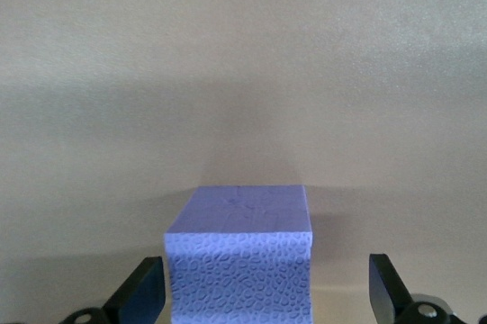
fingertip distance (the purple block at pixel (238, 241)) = 3.5 centimetres
